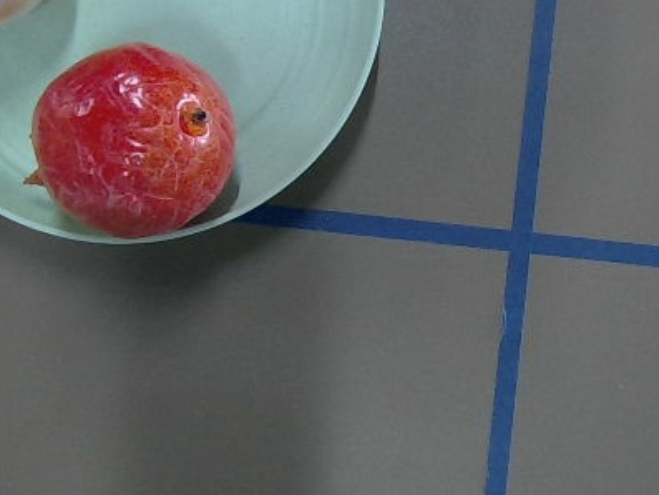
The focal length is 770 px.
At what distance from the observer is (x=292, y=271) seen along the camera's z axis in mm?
371

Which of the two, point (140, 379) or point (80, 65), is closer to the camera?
point (80, 65)

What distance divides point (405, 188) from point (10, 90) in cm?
19.3

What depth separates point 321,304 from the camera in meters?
0.370

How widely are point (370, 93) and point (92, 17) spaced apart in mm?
138

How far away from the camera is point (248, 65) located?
1.208ft

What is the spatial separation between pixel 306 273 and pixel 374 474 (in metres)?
0.101

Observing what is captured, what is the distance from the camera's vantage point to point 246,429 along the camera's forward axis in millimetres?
371

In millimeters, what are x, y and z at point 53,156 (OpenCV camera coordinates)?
(-106, -35, 305)

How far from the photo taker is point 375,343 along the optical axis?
36.9 cm

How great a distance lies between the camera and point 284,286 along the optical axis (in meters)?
0.371

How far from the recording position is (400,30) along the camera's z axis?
0.369 meters

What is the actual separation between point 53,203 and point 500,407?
227mm

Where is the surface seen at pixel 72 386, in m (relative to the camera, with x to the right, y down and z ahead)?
(-0.121, 0.065, 0.376)

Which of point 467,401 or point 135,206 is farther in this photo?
point 467,401

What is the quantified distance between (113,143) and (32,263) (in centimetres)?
11.1

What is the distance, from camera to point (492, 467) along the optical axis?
0.365m

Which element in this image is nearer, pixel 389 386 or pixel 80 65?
pixel 80 65

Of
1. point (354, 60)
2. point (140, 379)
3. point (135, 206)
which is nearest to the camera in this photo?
point (135, 206)

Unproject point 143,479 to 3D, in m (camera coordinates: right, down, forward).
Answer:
(-0.087, 0.109, 0.374)

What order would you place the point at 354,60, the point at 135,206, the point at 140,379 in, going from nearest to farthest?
the point at 135,206 < the point at 354,60 < the point at 140,379

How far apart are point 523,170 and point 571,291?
6.3cm

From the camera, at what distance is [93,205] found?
0.304 metres
